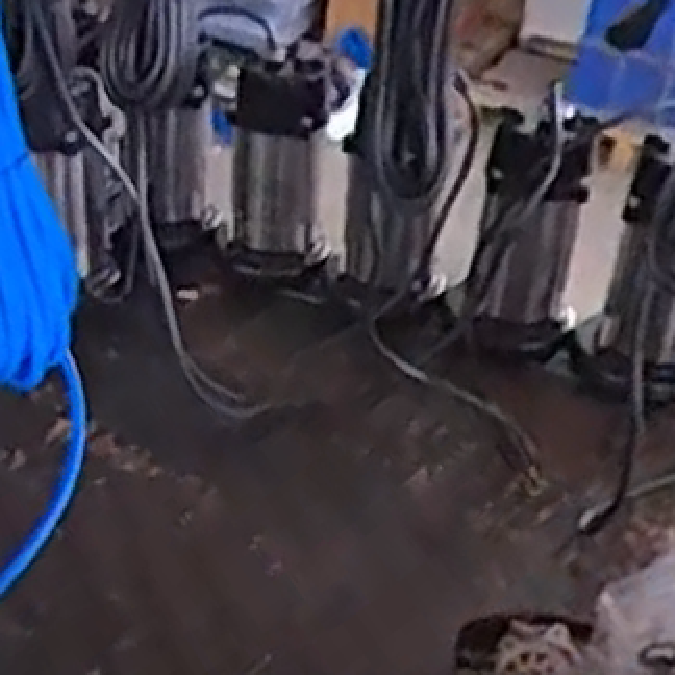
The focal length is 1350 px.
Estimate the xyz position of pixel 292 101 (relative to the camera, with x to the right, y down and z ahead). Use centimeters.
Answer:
(-4.3, -22.1, 126.6)

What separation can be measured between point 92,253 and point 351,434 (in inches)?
12.51

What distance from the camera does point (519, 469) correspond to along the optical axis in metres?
1.140

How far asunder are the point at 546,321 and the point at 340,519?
30.1 centimetres

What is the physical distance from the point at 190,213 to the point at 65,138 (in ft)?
0.730

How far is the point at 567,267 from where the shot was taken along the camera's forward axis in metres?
1.244

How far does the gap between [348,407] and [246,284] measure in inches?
8.46

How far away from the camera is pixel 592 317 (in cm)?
126.9

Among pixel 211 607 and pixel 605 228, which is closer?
pixel 211 607

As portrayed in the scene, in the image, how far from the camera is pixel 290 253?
136.4cm

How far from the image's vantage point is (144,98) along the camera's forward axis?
0.961 metres

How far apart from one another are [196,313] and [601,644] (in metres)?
0.642

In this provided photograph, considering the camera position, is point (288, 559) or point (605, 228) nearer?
point (288, 559)

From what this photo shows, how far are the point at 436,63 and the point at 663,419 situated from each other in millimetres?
512

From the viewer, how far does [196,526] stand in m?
1.070

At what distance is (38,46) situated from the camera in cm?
98.7

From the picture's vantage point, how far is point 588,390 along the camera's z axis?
122.8cm

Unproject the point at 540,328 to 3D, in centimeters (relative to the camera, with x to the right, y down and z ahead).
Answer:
(18.3, -0.8, 127.8)

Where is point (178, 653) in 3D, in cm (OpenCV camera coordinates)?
(-11.6, 23.0, 97.3)

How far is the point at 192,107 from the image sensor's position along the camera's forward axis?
1.342 m
